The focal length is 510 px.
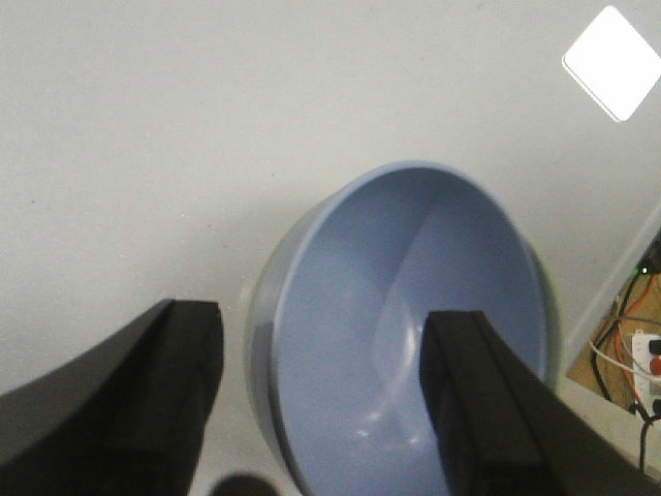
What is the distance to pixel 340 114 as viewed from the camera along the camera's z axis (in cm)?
27.0

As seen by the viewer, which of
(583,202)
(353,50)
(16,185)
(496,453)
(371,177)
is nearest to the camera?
(496,453)

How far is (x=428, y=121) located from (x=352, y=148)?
0.05 meters

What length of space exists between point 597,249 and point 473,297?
4.14 inches

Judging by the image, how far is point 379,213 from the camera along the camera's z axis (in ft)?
0.72

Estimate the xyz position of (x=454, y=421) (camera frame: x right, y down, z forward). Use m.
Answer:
(0.021, 0.033, 0.086)

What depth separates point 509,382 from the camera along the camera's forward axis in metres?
0.09

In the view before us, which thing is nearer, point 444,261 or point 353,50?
point 444,261

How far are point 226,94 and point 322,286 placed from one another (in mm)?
110

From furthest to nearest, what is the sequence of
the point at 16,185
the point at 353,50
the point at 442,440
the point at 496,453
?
the point at 353,50
the point at 16,185
the point at 442,440
the point at 496,453

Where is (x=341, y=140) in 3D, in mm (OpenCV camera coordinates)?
(5, -45, 269)

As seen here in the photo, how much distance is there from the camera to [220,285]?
0.798 feet

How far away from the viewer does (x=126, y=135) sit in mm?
244

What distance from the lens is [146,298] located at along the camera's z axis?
0.773 ft

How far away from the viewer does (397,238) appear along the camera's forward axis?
0.23 meters

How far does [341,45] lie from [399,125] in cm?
5.3

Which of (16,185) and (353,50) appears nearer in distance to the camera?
(16,185)

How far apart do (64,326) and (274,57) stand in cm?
16.4

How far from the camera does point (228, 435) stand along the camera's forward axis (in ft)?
0.77

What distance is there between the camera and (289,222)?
256 millimetres

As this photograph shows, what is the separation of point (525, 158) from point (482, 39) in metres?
0.07

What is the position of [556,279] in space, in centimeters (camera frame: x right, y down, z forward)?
(12.7, 3.1, 28.7)
